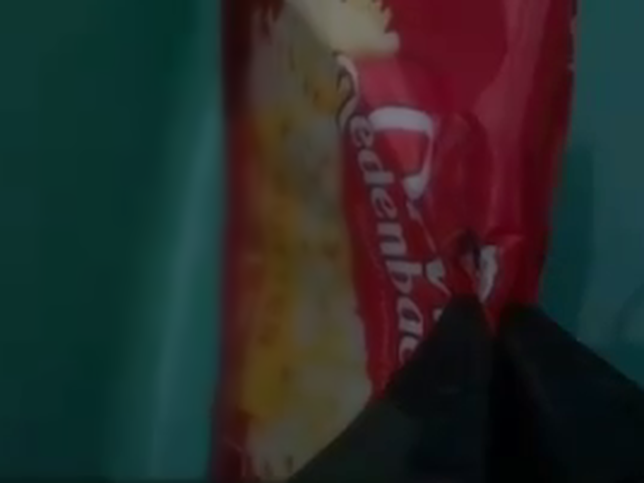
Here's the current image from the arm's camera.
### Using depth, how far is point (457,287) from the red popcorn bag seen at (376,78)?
1.4 inches

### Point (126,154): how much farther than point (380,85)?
2.9 inches

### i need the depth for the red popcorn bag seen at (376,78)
4.6 inches

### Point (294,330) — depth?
5.2 inches

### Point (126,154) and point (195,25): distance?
1.6 inches

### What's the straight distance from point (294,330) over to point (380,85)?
1.7 inches

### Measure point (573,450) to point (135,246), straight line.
5.8 inches

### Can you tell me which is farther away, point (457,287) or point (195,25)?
Point (195,25)

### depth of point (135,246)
7.7 inches

